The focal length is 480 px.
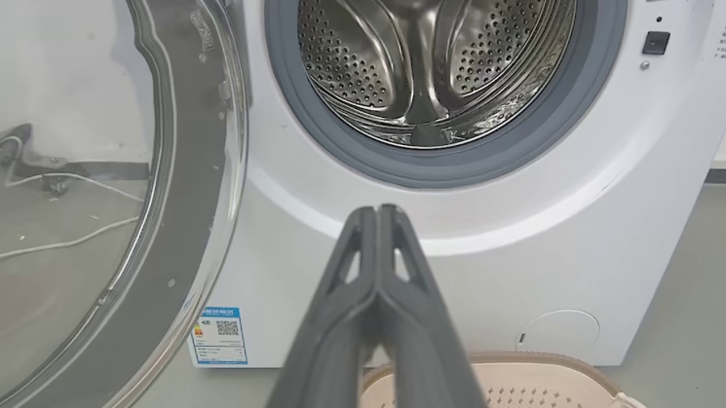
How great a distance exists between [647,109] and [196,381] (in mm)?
685

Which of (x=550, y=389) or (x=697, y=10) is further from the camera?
(x=550, y=389)

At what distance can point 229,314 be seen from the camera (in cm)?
62.9

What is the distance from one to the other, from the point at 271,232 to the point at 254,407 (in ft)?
0.902

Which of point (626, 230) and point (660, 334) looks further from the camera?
point (660, 334)

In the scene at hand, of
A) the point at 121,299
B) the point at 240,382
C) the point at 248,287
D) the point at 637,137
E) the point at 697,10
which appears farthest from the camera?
the point at 240,382

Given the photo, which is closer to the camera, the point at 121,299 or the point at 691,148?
the point at 121,299

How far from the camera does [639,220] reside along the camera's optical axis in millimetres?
543

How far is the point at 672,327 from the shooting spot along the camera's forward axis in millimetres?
787

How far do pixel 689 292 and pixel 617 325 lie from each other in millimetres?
330

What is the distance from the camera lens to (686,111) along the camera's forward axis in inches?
18.45

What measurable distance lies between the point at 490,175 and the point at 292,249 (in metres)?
0.243

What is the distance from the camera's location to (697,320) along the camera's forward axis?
796 millimetres

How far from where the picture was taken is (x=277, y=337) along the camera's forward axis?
65.1 cm

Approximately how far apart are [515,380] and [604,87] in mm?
349

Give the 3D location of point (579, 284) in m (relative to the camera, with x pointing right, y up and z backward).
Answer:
(0.275, -0.104, -0.600)

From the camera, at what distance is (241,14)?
17.04 inches

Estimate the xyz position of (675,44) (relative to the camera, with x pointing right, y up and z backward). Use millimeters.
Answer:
(308, 158, -450)

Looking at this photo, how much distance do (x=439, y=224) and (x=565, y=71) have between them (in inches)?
8.61

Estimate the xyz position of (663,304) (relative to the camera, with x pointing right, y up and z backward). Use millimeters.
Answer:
(534, -180, -829)

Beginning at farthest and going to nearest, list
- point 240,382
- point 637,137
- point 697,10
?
point 240,382 > point 637,137 > point 697,10

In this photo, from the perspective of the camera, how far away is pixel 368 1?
2.610ft

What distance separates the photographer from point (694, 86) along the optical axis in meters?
0.454
